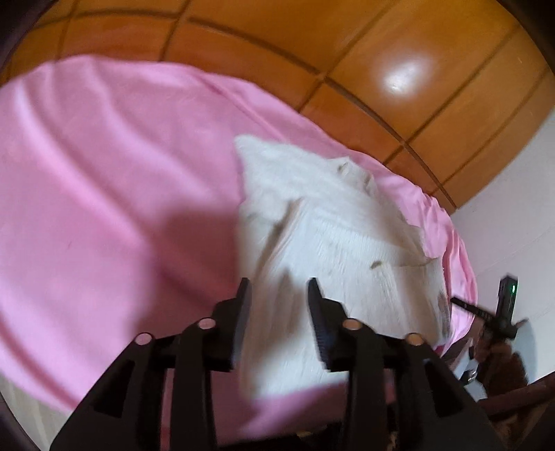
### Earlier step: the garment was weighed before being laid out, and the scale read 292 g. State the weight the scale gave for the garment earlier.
The scale read 292 g.

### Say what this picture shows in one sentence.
A pale, long-sleeved garment lies spread out on a pink sheet, with dark gripper fingers reaching in from the bottom of the view.

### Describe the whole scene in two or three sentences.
A wide-angle wrist view looks over a pink-covered surface with a whitish garment laid out on it. Brown wooden panels run along the far side, and dark jointed gripper fingers fill the lower edge. Another dark gripper is visible at the right.

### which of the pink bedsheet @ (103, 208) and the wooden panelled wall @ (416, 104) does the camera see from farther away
wooden panelled wall

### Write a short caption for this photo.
Robot grippers near a pale garment on pink fabric

